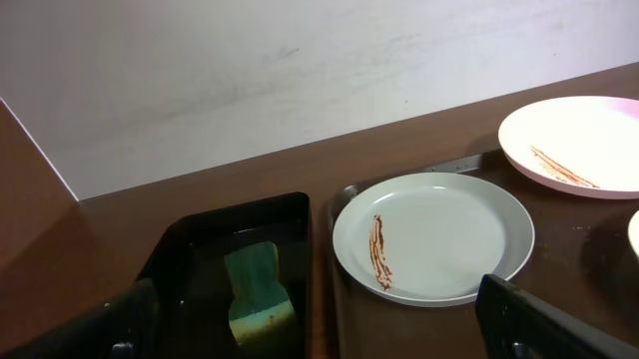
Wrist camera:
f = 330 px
Need depth of the back plate at pixel <584, 146> from the camera.
38.3 cm

